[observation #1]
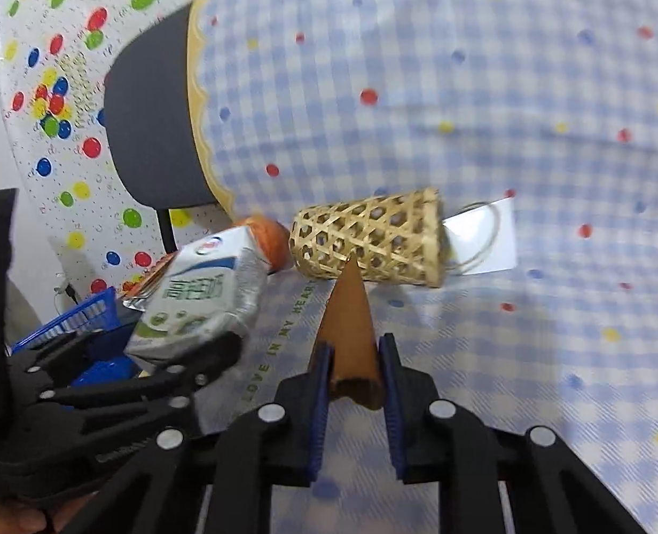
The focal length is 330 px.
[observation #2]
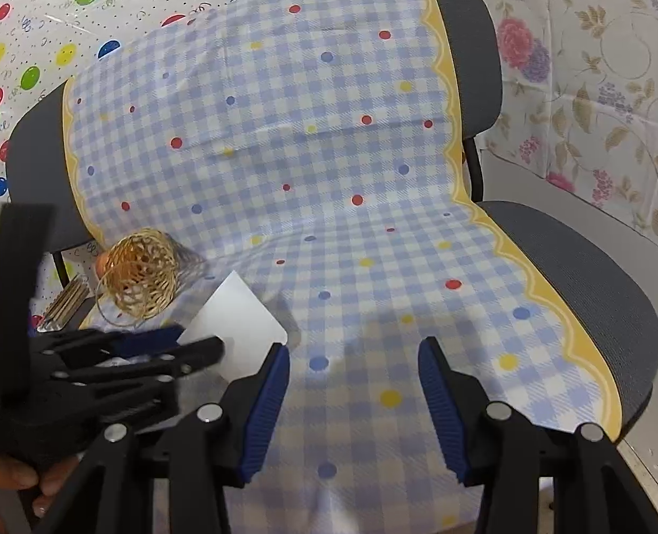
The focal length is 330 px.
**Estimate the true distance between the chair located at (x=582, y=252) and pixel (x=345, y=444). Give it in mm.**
301mm.

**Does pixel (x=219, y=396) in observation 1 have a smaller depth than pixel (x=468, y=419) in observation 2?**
No.

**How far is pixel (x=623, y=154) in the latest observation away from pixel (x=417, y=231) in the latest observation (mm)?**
376mm.

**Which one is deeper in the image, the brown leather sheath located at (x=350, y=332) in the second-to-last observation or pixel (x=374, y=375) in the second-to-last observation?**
The brown leather sheath located at (x=350, y=332) in the second-to-last observation.

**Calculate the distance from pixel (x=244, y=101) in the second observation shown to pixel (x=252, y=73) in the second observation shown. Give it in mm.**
39mm.

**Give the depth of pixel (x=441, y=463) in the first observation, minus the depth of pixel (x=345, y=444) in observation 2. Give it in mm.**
-125mm.

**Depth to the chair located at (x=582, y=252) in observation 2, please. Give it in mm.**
273mm.

